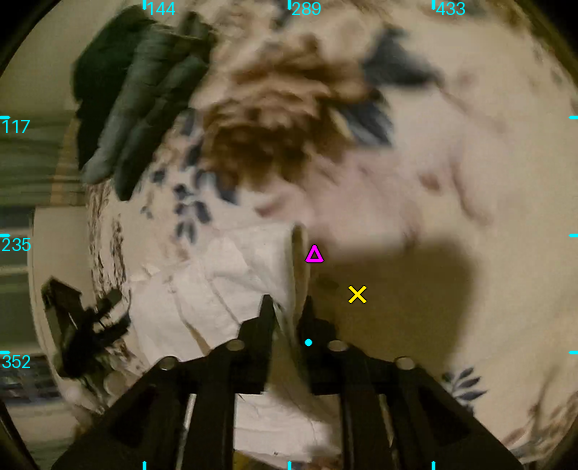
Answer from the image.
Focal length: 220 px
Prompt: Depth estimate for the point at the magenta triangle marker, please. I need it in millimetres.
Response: 124

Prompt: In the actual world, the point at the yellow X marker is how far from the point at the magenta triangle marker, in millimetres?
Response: 33

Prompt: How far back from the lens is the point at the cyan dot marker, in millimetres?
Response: 83

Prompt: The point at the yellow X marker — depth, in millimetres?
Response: 113

